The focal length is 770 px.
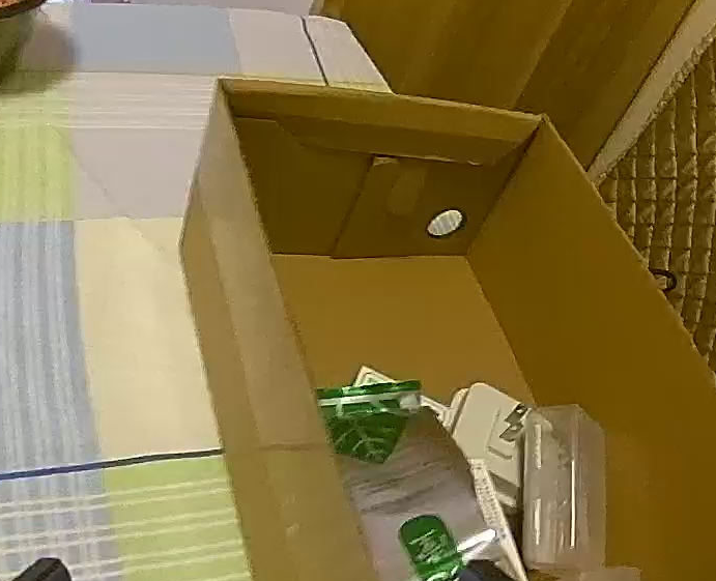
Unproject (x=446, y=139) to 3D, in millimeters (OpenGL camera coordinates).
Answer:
(54, 92, -463)

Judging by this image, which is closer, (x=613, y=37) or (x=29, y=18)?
(x=29, y=18)

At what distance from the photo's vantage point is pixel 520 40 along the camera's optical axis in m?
0.88

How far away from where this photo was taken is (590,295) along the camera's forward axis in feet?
1.47

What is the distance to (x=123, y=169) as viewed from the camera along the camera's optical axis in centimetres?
51.3

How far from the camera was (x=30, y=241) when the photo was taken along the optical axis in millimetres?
443

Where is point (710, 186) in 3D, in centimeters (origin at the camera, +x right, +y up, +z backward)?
(42.2, 13.2, -85.4)

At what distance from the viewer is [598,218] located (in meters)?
0.44

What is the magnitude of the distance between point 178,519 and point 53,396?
0.310 feet

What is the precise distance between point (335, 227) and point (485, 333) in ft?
0.41

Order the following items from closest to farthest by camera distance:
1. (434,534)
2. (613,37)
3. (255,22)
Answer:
1. (434,534)
2. (255,22)
3. (613,37)

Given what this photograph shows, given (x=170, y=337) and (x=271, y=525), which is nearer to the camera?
(x=271, y=525)

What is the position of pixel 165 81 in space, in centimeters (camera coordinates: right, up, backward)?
(-15.2, 17.2, -59.8)

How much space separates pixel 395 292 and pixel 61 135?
0.854 ft

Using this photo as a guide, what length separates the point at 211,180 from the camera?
1.309 feet

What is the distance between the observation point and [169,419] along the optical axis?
0.40 meters

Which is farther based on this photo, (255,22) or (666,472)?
(255,22)

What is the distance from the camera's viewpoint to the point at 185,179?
52.7cm

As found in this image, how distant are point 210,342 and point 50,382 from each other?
0.294 feet

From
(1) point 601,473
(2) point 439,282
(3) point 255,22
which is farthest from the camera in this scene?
(3) point 255,22

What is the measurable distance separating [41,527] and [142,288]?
0.543 feet

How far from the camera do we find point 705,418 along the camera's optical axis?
364 mm

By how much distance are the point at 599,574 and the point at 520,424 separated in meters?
0.09
